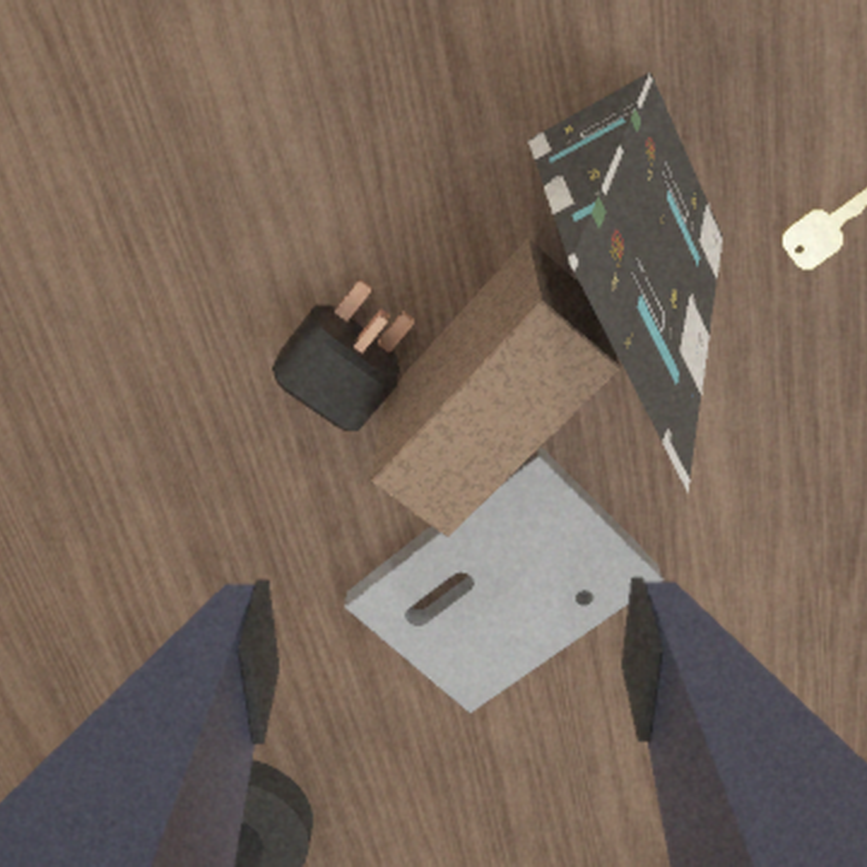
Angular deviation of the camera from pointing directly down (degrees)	27 degrees
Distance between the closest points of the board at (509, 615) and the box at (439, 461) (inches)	1.0 inches
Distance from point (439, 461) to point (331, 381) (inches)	2.4 inches
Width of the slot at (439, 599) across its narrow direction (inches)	0.5 inches
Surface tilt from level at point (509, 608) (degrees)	0 degrees
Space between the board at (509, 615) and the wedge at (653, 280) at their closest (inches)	2.9 inches
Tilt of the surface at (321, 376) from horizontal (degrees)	0 degrees
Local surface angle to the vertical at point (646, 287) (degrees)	18 degrees
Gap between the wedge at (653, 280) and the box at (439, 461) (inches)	0.2 inches
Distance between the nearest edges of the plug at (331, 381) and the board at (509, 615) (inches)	2.6 inches
